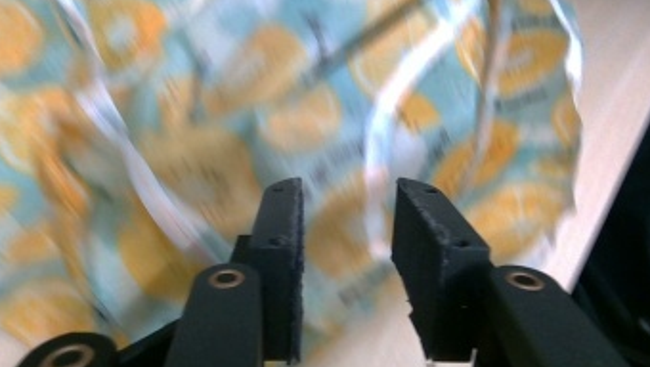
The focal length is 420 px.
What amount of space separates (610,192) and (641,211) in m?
0.091

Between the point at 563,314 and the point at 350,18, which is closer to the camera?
the point at 563,314

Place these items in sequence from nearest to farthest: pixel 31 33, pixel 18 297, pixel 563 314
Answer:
pixel 563 314, pixel 18 297, pixel 31 33

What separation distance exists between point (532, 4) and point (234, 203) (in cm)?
19.4

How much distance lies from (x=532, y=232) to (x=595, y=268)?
15.7cm

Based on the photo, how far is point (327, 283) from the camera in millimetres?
166

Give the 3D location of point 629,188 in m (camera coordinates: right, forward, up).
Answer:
(0.230, 0.317, -0.004)

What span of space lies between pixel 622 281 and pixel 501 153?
0.168m

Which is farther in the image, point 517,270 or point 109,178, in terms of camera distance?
point 109,178

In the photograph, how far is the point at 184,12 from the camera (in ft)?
0.699

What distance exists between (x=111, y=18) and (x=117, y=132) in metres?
0.069

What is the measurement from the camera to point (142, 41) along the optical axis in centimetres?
20.8

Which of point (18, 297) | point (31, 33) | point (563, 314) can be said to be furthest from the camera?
point (31, 33)

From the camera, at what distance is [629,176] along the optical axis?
32.2 centimetres

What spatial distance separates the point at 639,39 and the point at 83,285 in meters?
0.368

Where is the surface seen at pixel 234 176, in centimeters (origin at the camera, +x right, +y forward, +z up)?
(-3.9, 17.6, 0.3)

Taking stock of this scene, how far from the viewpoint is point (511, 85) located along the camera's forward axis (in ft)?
0.716

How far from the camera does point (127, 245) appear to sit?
0.179m

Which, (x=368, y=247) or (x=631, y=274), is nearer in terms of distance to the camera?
(x=368, y=247)

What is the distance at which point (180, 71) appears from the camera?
196 millimetres

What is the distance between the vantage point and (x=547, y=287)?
6.8 cm

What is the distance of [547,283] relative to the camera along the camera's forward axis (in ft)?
0.228

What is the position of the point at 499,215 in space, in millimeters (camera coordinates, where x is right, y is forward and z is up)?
(78, 188, -14)
